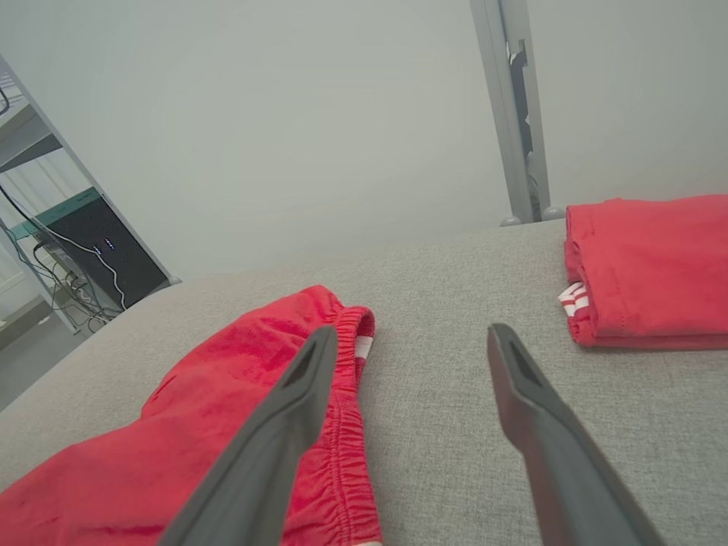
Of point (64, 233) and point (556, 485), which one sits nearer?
point (556, 485)

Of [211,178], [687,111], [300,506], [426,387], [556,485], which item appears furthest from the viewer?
[211,178]

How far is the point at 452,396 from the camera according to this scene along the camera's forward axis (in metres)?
0.212

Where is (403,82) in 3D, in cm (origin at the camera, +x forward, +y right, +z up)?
(61.1, 6.4, 30.2)

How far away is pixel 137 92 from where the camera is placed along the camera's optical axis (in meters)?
0.807

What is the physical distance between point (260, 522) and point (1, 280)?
2651 mm

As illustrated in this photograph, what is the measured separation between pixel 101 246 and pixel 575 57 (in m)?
1.752

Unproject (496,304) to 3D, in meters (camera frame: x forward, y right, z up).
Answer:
(0.267, 0.098, -0.023)

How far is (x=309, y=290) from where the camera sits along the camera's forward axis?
296 mm

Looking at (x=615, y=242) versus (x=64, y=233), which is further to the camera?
(x=64, y=233)

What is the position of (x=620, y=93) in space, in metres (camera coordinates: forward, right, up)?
(0.506, 0.365, 0.258)

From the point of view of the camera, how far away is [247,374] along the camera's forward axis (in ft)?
0.749

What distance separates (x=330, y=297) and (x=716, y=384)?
0.239m

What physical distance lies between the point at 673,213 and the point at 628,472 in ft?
0.628

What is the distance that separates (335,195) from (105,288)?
51.14 inches

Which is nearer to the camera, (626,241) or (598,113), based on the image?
(626,241)

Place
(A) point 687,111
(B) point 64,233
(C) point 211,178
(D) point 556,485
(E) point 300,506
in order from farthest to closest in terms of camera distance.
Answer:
(B) point 64,233
(C) point 211,178
(A) point 687,111
(E) point 300,506
(D) point 556,485

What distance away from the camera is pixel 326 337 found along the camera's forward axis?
10.0 cm

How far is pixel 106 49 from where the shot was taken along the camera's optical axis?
77.7cm

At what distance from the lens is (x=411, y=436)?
0.200m

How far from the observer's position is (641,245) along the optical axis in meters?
0.219

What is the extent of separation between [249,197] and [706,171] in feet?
2.751

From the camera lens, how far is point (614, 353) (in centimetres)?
19.0
